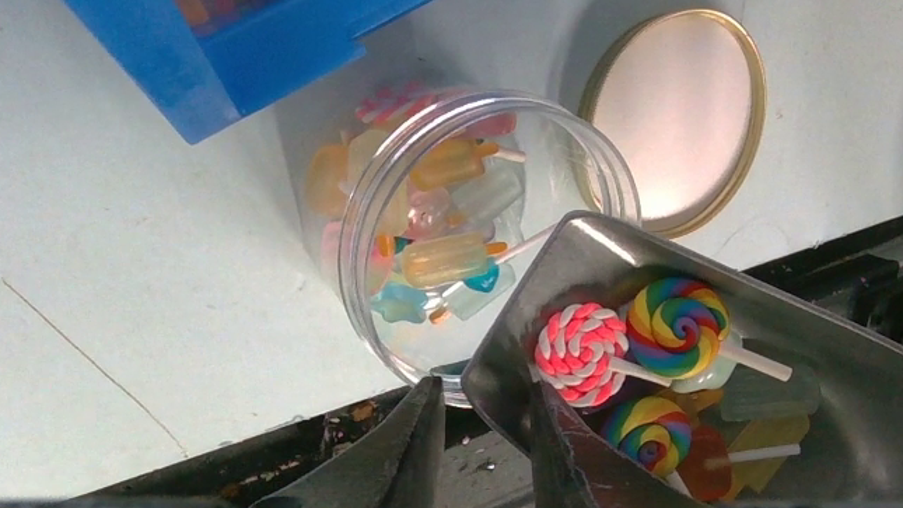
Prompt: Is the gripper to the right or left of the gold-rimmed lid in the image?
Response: Left.

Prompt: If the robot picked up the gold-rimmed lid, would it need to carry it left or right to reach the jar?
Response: Left.

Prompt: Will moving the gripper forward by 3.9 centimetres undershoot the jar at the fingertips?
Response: Yes.

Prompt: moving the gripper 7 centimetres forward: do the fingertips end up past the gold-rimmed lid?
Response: No.

